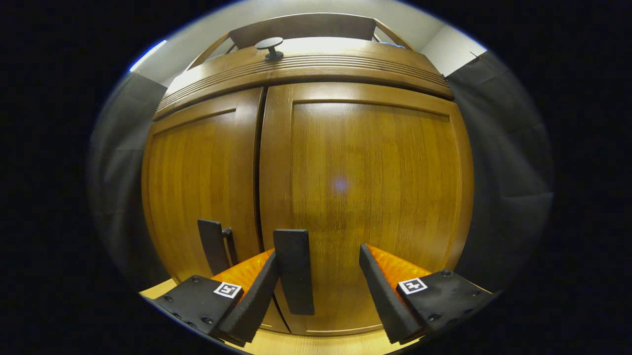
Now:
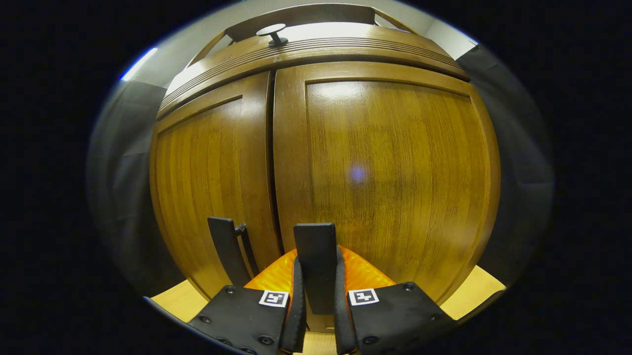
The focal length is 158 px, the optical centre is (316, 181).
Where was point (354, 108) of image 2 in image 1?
[333, 129]
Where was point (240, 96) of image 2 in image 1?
[233, 110]
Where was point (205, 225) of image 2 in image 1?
[194, 226]
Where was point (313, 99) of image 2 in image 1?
[298, 119]
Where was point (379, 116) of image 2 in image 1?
[352, 135]
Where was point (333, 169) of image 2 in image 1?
[308, 180]
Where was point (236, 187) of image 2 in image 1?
[225, 190]
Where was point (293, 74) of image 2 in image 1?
[283, 92]
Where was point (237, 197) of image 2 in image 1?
[225, 199]
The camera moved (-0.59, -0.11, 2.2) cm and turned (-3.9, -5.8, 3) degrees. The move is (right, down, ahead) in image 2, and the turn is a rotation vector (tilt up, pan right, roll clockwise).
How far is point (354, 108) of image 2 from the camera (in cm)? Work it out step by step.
Same point in image 1: (333, 129)
Lens distortion: too large to triangulate
Depth by eye ≈ 11.2 cm
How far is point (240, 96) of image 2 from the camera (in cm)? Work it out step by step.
Same point in image 1: (233, 110)
Lens distortion: too large to triangulate
Depth by eye ≈ 12.3 cm
